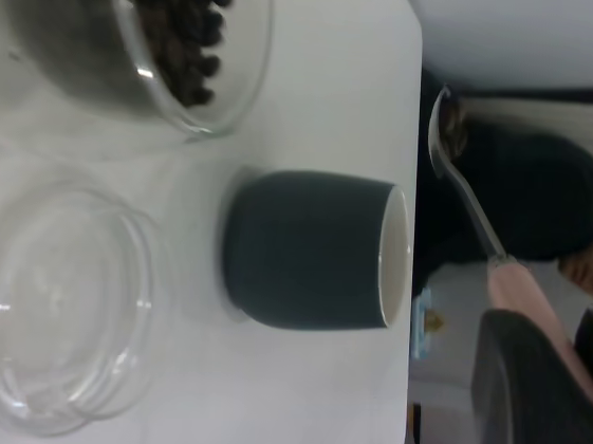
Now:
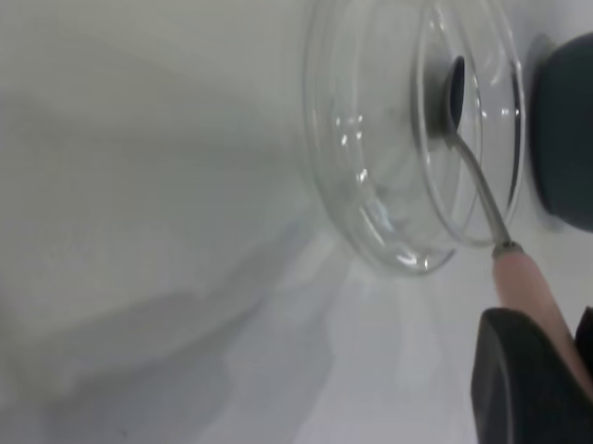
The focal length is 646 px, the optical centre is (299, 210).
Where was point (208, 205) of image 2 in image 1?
out of view
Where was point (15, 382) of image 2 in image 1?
out of view
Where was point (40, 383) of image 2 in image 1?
out of view
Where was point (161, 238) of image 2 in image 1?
out of view
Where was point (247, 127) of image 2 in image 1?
out of view
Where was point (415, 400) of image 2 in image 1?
out of view
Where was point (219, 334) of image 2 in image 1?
out of view
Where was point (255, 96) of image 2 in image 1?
out of view
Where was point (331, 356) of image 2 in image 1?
out of view
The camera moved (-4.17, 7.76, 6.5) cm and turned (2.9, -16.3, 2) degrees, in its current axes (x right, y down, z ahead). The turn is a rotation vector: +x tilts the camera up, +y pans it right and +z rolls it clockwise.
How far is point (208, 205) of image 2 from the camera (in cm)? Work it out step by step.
Match in image 1: out of view, so can't triangulate
Estimated depth ≈ 12.4 cm
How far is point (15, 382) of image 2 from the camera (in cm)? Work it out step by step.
Match in image 1: out of view, so can't triangulate
Estimated depth ≈ 9.2 cm
